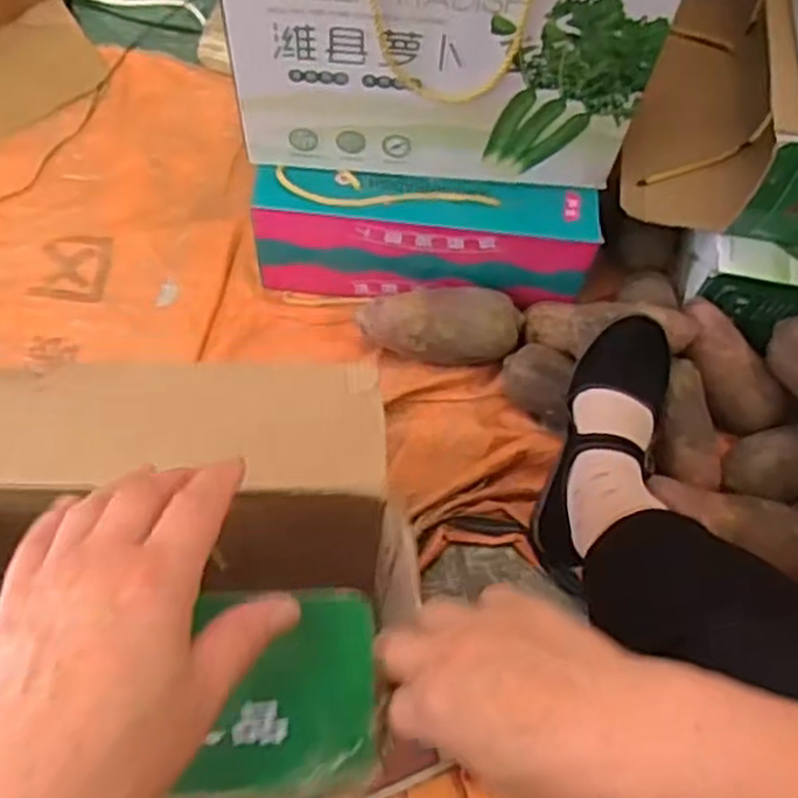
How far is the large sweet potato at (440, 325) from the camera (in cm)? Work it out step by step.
Endpoints: (359, 325), (521, 325)
Actual size ≈ 16.5 cm
Apparent size = 521 − 359 = 162 px
Focal length ≈ 820 px
Depth = focal length × actual size / apparent size = 820 × 16.5 / 162 = 83.5 cm
